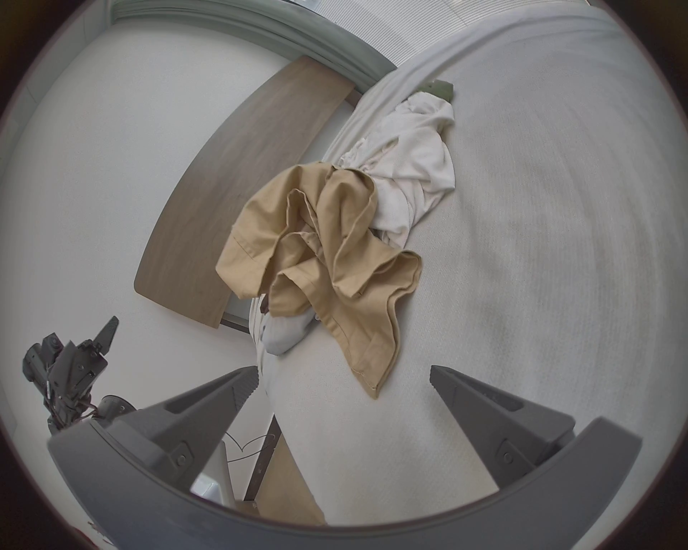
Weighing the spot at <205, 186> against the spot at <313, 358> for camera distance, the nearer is the spot at <313, 358>.
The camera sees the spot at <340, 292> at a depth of 17.3 centimetres.
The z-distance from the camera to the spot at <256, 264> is 21.1 centimetres.
